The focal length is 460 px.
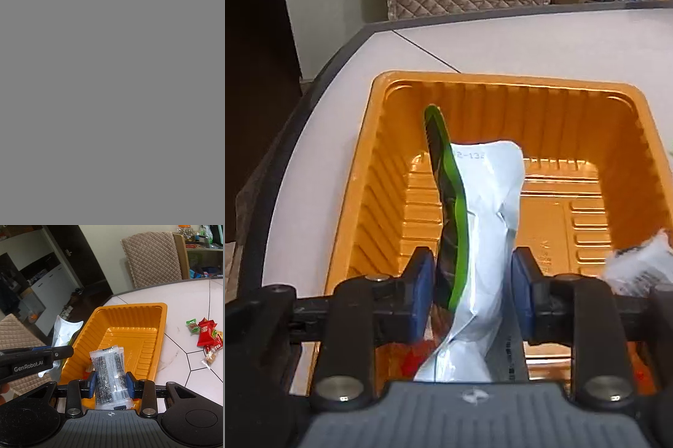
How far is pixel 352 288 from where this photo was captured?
0.101m

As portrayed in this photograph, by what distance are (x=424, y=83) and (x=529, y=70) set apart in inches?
6.46

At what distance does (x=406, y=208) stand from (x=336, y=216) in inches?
2.18

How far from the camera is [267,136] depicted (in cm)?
140.5

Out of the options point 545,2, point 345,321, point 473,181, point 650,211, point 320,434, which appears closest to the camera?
point 320,434

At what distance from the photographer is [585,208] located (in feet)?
1.151

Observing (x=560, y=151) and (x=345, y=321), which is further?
(x=560, y=151)

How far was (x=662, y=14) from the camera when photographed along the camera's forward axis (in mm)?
537

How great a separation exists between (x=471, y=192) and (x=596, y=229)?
212 millimetres

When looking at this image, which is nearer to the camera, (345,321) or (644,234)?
(345,321)

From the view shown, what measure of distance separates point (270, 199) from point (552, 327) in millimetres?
310

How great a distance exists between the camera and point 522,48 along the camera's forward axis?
0.477m

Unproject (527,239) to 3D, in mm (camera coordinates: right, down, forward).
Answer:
(58, 12, 336)

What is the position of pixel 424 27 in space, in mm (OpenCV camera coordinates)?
(-30, -227, 498)

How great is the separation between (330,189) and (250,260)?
0.089m

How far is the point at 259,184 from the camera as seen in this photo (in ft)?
1.208

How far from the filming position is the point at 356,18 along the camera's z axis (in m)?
1.320

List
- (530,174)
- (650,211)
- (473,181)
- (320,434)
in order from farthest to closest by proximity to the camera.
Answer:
(530,174)
(650,211)
(473,181)
(320,434)

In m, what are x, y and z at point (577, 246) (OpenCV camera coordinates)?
(0.095, 0.019, 0.334)

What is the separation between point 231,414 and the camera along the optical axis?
0.185 feet

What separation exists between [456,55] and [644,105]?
22.2cm

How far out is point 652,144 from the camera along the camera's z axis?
0.304m
